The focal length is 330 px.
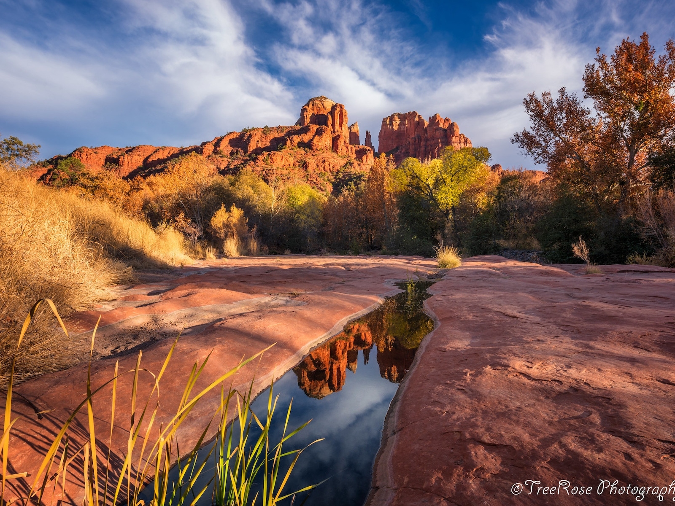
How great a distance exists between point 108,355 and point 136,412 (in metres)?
0.91

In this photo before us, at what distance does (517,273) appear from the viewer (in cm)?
741

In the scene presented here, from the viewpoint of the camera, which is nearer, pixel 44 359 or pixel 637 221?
pixel 44 359

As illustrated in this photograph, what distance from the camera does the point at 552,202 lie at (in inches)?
625

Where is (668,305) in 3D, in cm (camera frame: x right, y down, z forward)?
(377, 60, 366)

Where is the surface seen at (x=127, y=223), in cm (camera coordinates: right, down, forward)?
(-567, -80, 901)

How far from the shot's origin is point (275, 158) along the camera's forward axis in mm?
72038

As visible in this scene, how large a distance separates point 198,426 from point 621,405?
7.38 ft

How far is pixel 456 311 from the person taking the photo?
4010 mm

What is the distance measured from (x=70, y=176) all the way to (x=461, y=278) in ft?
82.8

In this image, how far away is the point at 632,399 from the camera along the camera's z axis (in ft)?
5.37

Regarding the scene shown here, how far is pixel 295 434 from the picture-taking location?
1969mm

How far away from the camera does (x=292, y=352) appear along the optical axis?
2.98 m

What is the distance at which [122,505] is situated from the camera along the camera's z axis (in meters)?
1.47

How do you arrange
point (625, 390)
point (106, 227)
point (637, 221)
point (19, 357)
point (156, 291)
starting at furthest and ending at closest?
1. point (637, 221)
2. point (106, 227)
3. point (156, 291)
4. point (19, 357)
5. point (625, 390)

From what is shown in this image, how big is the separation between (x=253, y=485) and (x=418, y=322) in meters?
2.85

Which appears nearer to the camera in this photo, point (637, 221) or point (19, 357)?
point (19, 357)

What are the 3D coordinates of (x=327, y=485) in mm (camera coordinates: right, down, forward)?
(-47, 1110, 1571)

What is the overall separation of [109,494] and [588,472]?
1.94m

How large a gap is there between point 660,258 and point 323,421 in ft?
34.5

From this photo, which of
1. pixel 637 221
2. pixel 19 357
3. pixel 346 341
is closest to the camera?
pixel 19 357

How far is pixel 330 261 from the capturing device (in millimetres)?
11922

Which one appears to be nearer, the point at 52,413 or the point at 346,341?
the point at 52,413
